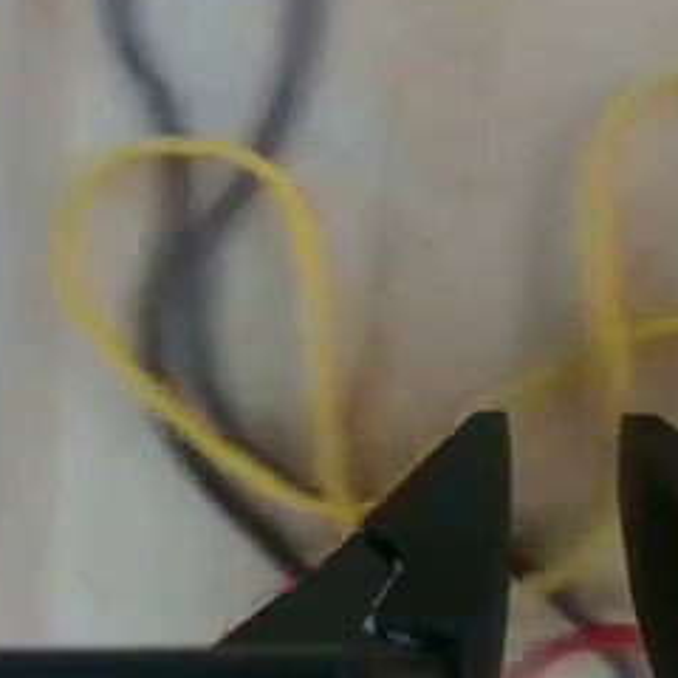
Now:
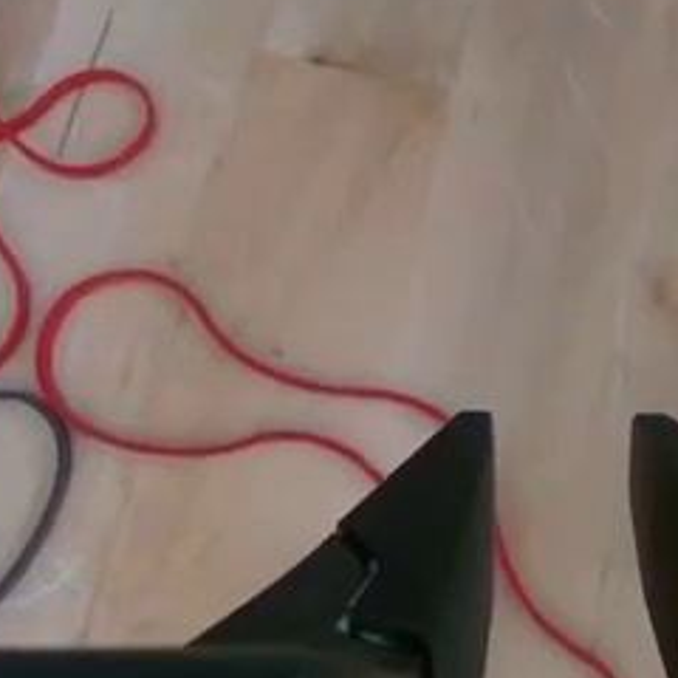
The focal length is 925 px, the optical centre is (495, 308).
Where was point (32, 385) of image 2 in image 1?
out of view
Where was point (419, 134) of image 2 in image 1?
out of view
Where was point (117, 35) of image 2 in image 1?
out of view
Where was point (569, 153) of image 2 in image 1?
out of view
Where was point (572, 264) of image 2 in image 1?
out of view
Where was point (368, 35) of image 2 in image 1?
out of view
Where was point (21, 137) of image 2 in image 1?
out of view
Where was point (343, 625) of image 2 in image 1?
on the gripper
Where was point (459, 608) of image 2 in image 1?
on the gripper
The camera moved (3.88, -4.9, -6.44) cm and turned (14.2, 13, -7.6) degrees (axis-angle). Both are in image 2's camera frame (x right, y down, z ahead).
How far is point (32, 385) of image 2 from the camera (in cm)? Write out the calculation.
In image 1: out of view, so can't triangulate
Estimated depth ≈ 18.4 cm
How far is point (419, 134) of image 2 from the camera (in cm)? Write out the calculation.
In image 1: out of view, so can't triangulate
Estimated depth ≈ 20.0 cm
